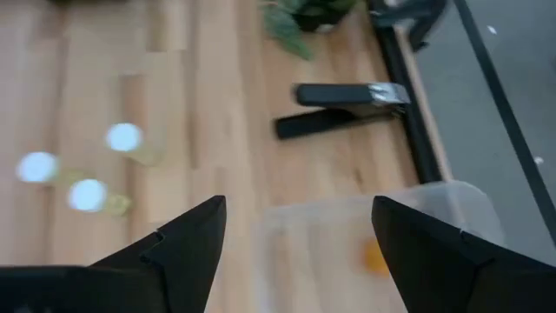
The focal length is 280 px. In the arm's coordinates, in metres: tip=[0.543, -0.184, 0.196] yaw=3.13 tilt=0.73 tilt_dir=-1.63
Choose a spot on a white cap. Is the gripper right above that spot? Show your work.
White cap: pixel (37, 168)
Where the gripper would land: (279, 243)
Offset right in the image ≈ -0.208 m
Offset up in the image ≈ 0.054 m
Image right, in the arm's axes = (cos(yaw), sin(yaw)) = (cos(3.13), sin(3.13)) = (-1.000, 0.012)
Image up, in the arm's axes = (-sin(yaw), cos(yaw)) = (-0.012, -1.000)
Move = offset right × image right + offset up × image up = -0.208 × (-1.000, 0.012) + 0.054 × (-0.012, -1.000) = (0.207, -0.056) m
Target = tip + move = (0.543, -0.184) + (0.207, -0.056) = (0.750, -0.240) m
Length of the move = √(0.207² + (-0.056)²) = 0.214 m
Lined up (within 0.02 m)? 0.214 ≥ 0.02, so no
